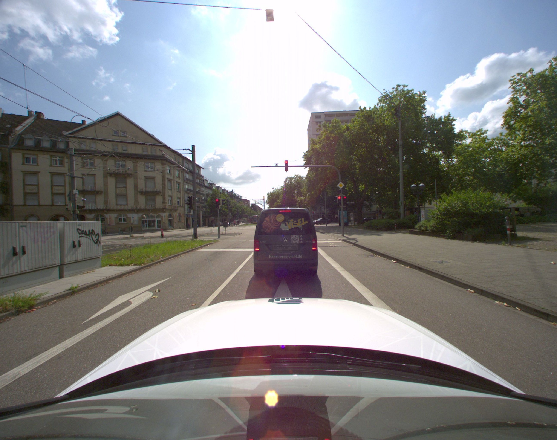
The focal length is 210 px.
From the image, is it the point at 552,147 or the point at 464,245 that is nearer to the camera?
the point at 464,245

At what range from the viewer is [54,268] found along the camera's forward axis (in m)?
5.04

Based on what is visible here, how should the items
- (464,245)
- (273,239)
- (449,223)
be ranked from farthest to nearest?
1. (449,223)
2. (464,245)
3. (273,239)

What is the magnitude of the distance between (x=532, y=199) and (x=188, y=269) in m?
32.0

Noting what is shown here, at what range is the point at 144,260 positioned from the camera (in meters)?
7.00

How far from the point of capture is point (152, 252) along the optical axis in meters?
8.34

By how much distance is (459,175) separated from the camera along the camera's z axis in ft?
144

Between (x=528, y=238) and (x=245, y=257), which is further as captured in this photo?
(x=528, y=238)

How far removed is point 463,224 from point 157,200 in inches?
1964

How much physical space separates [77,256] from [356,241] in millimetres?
11747

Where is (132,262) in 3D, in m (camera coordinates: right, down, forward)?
(-4.88, 1.40, 6.76)

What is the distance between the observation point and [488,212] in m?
9.80

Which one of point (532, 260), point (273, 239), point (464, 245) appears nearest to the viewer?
point (273, 239)

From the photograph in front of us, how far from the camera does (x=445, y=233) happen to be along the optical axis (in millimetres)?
11295

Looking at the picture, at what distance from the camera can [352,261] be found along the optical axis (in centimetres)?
736

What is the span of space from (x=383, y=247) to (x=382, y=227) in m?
9.98

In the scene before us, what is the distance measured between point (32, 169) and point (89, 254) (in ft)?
167

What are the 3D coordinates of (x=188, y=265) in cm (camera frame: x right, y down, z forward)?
(-316, 154, 702)

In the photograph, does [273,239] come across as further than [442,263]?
No

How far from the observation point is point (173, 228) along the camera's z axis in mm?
48517

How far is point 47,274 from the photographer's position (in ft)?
16.1

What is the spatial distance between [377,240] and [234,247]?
794cm

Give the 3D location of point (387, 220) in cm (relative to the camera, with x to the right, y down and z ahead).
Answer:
(955, 12, 1903)
